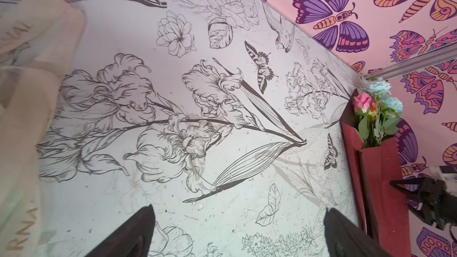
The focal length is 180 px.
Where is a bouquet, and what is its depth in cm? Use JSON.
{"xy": [376, 108], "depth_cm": 55.8}
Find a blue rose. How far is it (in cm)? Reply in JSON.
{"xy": [378, 87], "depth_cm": 53.5}
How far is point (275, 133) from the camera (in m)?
0.33
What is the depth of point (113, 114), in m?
0.19
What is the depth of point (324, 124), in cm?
44.0
